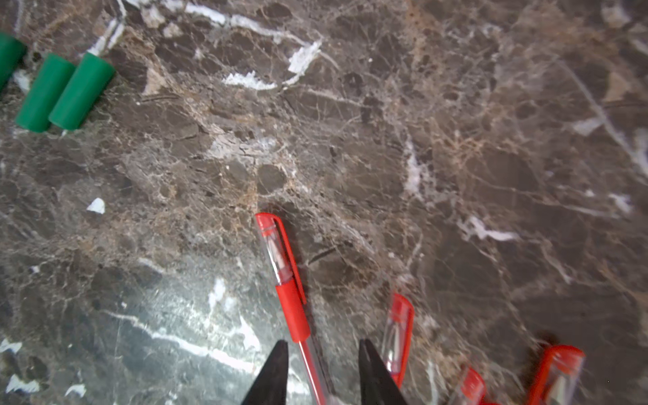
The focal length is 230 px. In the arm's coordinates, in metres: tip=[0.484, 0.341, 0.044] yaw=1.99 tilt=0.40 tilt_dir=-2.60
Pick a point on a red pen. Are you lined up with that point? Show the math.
Red pen: at (273, 235)
Spot straight below the gripper: (322, 295)
Offset right in the image ≈ -0.025 m
Offset up in the image ≈ 0.032 m
Image right, in the arm's axes = (cos(yaw), sin(yaw)) = (cos(1.99), sin(1.99)) = (-0.407, 0.913)
Image up, in the arm's axes = (-sin(yaw), cos(yaw)) = (-0.913, -0.407)
Move = offset right × image right + offset up × image up = -0.025 × (-0.407, 0.913) + 0.032 × (-0.913, -0.407) = (-0.019, -0.036) m
Target = tip + move = (0.484, 0.341) + (-0.019, -0.036) = (0.465, 0.305) m
Distance to move = √((-0.019)² + (-0.036)²) = 0.041 m
Lined up (within 0.02 m)? 0.041 ≥ 0.02, so no
